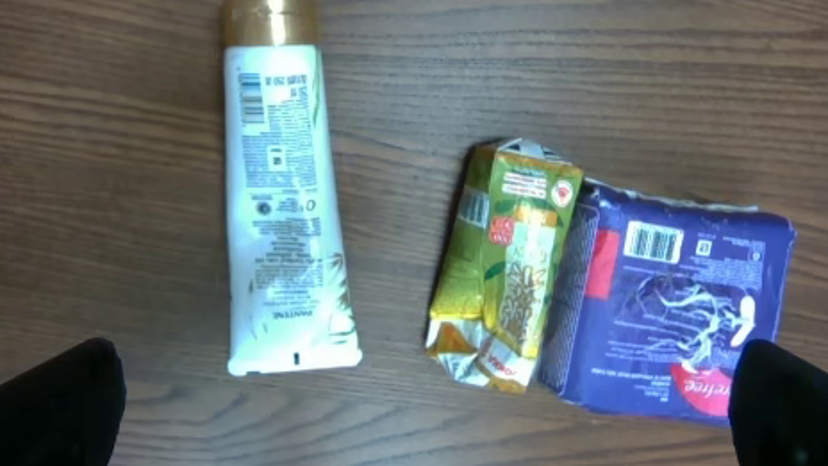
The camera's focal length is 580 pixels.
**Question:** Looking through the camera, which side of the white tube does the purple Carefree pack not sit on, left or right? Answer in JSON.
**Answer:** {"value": "left"}

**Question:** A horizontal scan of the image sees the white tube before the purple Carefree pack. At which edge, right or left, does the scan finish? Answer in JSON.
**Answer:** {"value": "right"}

